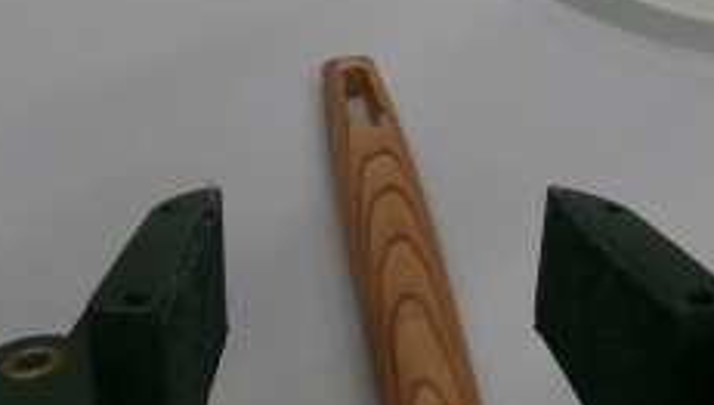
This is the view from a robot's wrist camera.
Prompt: What's the z-distance of the wooden handle located at (409, 295) from the camera, in m?
Response: About 0.15 metres

Prompt: Depth reading at the surface at (415, 295), in m?
Response: About 0.15 metres

Prompt: How far does the surface at (205, 60) lie from the point of view of this shot, in m?
Response: About 0.20 metres

Prompt: Report the depth value at the surface at (567, 122). In m, please.
Response: About 0.20 metres

